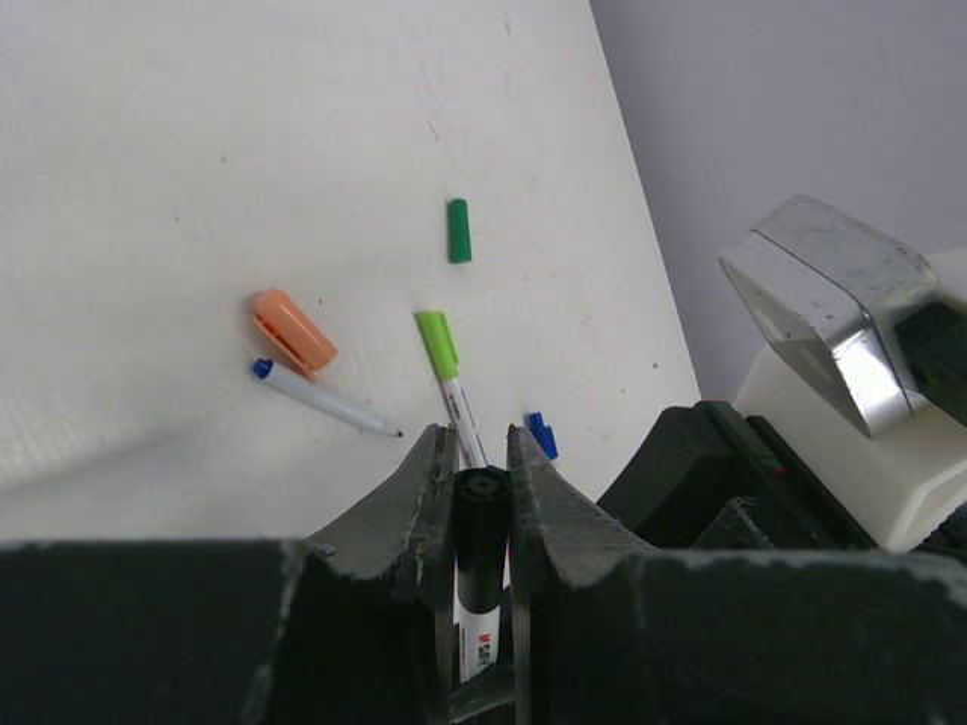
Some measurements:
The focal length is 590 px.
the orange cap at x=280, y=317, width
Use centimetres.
1.7
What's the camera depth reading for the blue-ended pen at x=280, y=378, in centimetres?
26.3
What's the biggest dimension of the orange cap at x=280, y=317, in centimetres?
4.2
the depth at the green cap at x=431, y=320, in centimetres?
33.7
